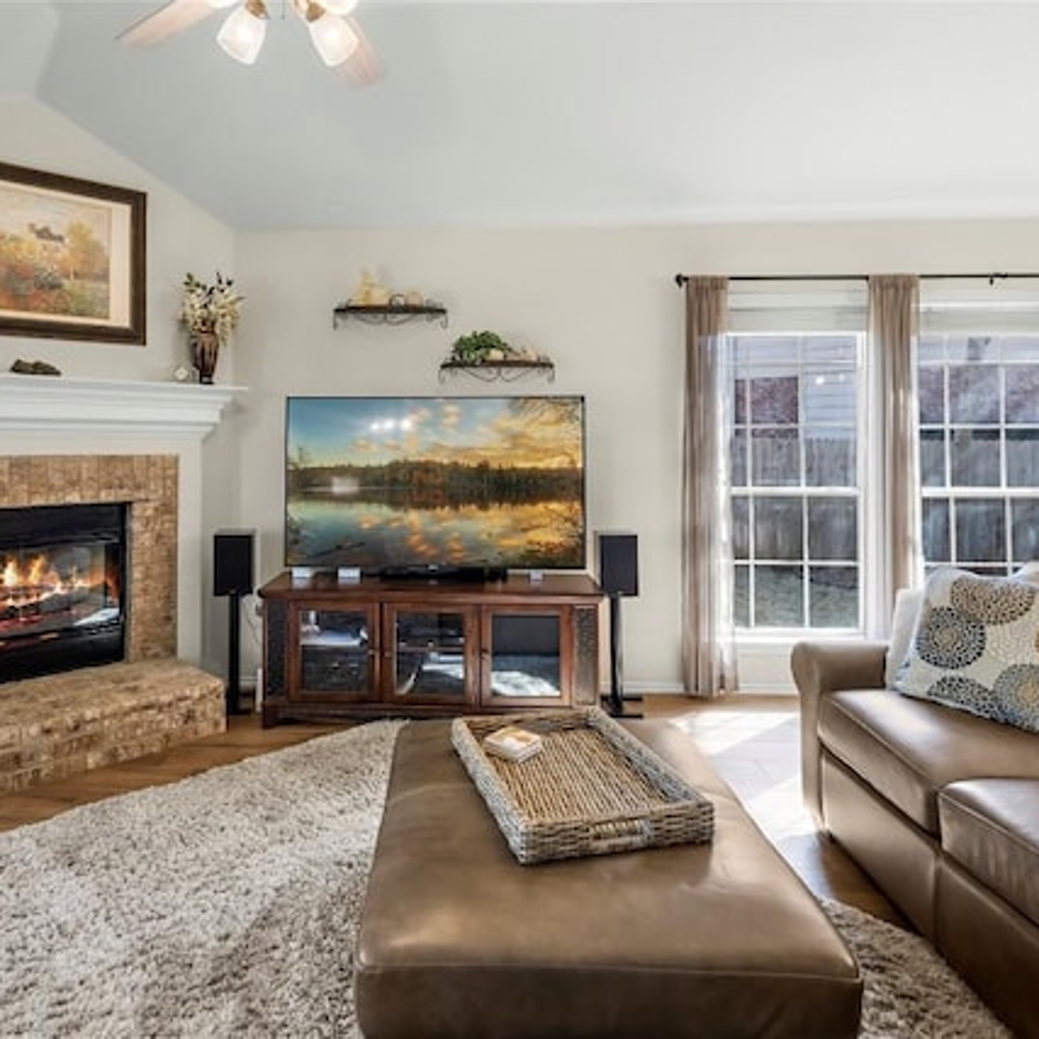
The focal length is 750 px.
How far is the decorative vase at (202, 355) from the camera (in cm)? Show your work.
Edge pixels: (204, 331), (204, 384)
Real size ≈ 27.6 cm
Apparent size = 384 − 331 = 53 px
Depth = focal length × real size ÷ apparent size = 750 × 27.6 ÷ 53 = 390.6 cm
